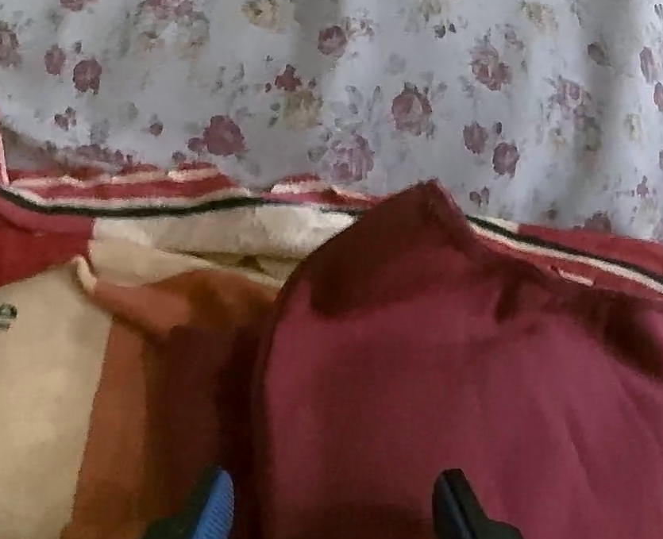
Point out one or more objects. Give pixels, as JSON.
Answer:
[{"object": "maroon garment", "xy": [536, 417]}]

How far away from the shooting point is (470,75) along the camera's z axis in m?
0.28

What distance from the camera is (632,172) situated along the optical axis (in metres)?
0.30

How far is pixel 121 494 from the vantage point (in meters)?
0.15

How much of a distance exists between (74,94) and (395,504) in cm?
27.3

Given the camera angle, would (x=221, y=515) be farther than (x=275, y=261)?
No

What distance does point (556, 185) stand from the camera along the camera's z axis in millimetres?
302

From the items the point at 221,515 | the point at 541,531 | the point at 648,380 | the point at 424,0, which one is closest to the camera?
the point at 221,515

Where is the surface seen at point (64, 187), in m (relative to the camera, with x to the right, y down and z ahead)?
(-0.155, -0.054, 0.256)

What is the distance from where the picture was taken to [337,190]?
0.28 metres

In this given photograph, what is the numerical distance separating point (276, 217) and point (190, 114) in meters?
0.08

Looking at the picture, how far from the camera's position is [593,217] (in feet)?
1.02

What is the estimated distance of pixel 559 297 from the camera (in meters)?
0.23

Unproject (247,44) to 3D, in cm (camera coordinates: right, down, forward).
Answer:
(-4.7, -13.1, 25.8)

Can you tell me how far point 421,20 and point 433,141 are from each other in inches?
3.02

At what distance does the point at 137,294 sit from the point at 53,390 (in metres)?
0.07

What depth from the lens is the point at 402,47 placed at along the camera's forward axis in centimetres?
26.7

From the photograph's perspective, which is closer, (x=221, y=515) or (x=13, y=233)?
(x=221, y=515)
